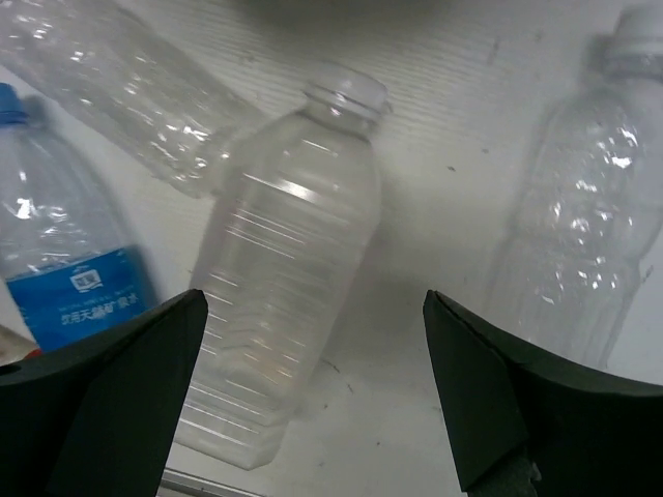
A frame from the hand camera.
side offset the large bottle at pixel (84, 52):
left by 15.0 centimeters
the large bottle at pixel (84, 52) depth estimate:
25.1 centimeters
